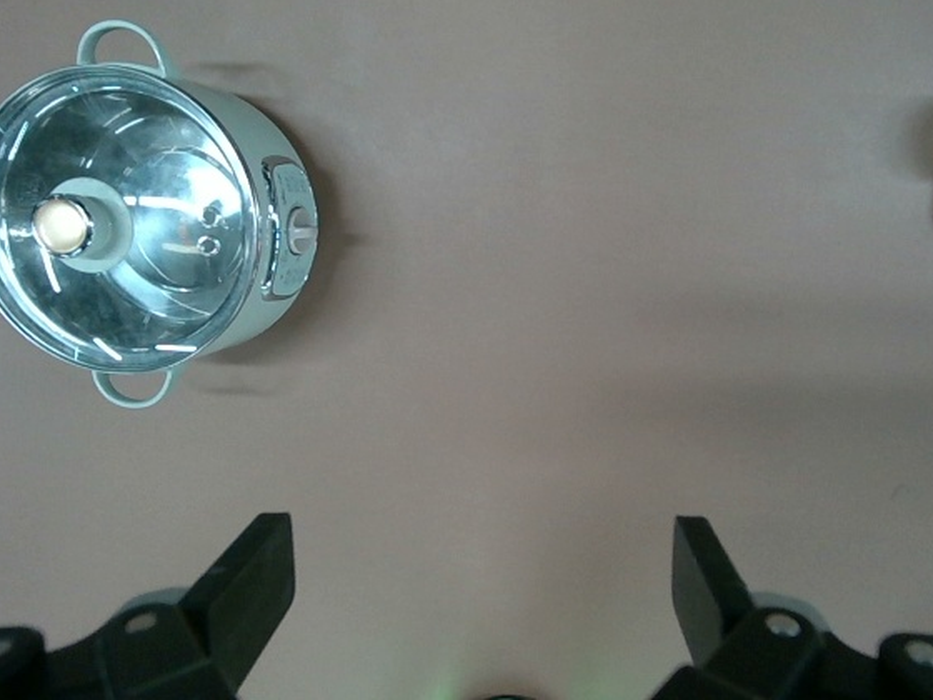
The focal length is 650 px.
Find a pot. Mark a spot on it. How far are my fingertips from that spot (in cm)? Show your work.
Where the fingertips would meet: at (482, 551), depth ≈ 16.4 cm
Pot: at (154, 215), depth ≈ 57.4 cm
Ahead = object depth - fingertip depth = 57.4 - 16.4 = 41.0 cm
Right of the fingertips ≈ -32.0 cm
Down from the fingertips ≈ -14.4 cm
Distance = sqrt(ahead^2 + right^2 + down^2) = sqrt(41.0^2 + (-32.0)^2 + (-14.4)^2) = 54.0 cm
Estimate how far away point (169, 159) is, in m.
0.57
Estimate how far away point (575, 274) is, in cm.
62.5
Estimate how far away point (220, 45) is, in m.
0.61
